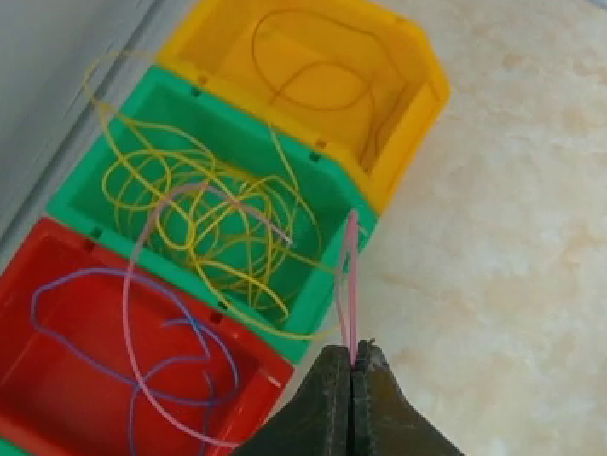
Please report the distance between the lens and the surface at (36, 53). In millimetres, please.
The surface at (36, 53) sits about 515 millimetres away.
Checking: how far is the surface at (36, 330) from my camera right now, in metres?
0.439 metres, roughly.
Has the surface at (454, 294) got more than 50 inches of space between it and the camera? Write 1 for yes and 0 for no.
0
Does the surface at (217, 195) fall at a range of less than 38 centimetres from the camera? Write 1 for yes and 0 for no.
0
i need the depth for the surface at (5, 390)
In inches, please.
Approximately 17.3 inches.
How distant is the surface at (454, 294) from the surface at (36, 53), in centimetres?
Estimated: 35.8 centimetres.
